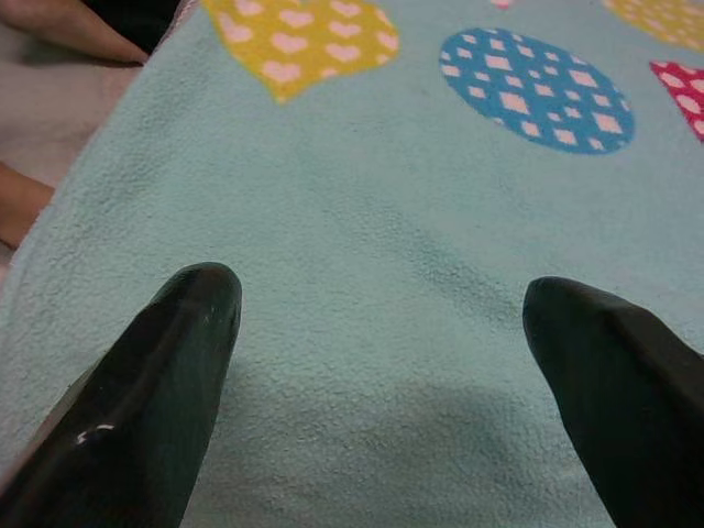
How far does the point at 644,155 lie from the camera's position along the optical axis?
0.857 ft

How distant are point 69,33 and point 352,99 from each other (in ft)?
2.701

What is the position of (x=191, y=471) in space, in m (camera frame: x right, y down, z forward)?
(-0.027, 0.035, 0.074)

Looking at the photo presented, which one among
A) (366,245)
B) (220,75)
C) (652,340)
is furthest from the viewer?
(220,75)

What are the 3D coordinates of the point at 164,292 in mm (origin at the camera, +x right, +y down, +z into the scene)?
(-36, 5, 84)

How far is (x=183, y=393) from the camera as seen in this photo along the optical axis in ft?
0.224

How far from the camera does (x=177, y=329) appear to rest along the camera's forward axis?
0.230 ft

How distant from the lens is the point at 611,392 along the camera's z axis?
2.79 inches

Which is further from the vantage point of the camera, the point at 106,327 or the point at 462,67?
the point at 462,67

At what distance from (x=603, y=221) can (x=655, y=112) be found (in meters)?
0.146

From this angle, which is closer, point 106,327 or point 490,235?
point 106,327

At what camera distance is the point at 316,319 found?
14.4cm

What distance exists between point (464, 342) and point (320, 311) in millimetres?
49

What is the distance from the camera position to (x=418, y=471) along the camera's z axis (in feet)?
0.467

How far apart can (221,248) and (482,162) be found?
0.133 m

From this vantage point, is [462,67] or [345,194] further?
[462,67]

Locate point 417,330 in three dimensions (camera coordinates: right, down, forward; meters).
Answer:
(0.020, 0.022, 0.148)

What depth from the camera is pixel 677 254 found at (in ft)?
0.682

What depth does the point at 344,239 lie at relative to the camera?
6.60 inches

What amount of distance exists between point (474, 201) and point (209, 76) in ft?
0.447

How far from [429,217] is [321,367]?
0.081 m

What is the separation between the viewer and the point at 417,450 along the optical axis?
14.0 centimetres

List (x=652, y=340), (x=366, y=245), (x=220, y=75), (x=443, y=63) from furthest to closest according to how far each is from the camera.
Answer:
(x=443, y=63), (x=220, y=75), (x=366, y=245), (x=652, y=340)
